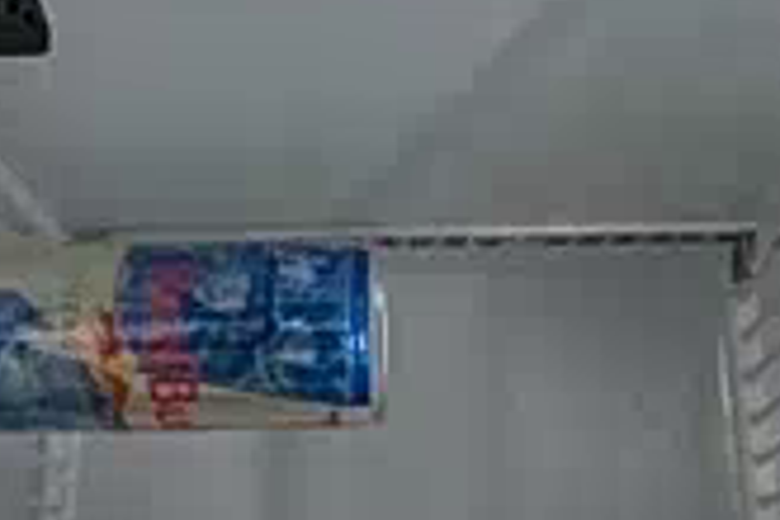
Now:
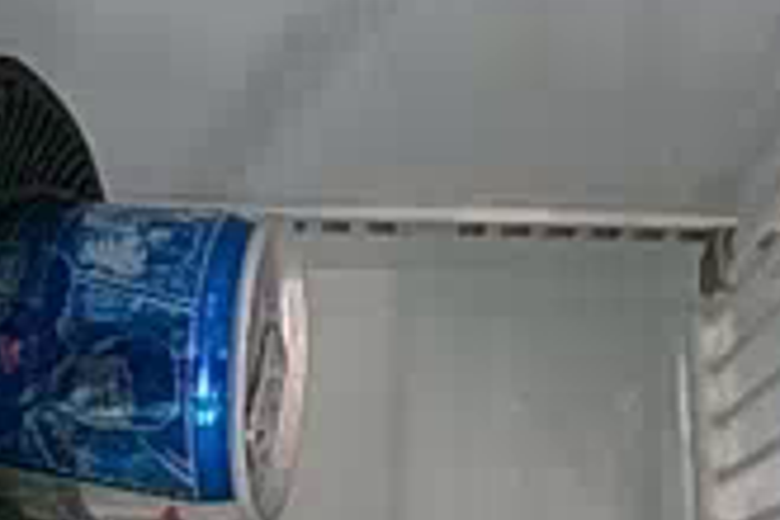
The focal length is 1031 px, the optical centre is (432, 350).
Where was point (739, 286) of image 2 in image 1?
[761, 274]
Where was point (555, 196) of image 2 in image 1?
[621, 213]
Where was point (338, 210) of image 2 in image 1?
[458, 229]
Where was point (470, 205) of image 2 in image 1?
[556, 221]
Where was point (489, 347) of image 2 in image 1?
[570, 329]
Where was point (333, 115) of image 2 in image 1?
[465, 162]
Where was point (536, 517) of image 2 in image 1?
[613, 457]
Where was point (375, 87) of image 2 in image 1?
[498, 142]
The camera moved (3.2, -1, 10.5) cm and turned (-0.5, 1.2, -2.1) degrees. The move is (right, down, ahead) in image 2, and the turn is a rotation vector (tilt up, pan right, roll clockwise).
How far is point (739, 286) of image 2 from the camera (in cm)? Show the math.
Same point in image 1: (761, 274)
Lens distortion: small
With the camera's turn undone = (761, 274) rotated by (0.5, -1.2, 2.1) degrees = (740, 277)
Disparity in y = 277 − 286 = -9 px, too small to triangulate
Estimated depth ≈ 30.7 cm
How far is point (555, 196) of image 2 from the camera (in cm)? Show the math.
Same point in image 1: (621, 213)
Lens distortion: small
With the camera's turn undone = (621, 213) rotated by (0.5, -1.2, 2.1) degrees = (604, 211)
Disparity in x = 604 − 555 = 49 px
Pixels from centre = 604 − 432 = 172 px
Depth = (focal length × move right − pixels from centre × move ahead) / disparity = (1031 × 3.2 − 172 × 10.5) / 49 = (3299.2 − 1806) / 49 = 1493.2 / 49 = 30.5 cm
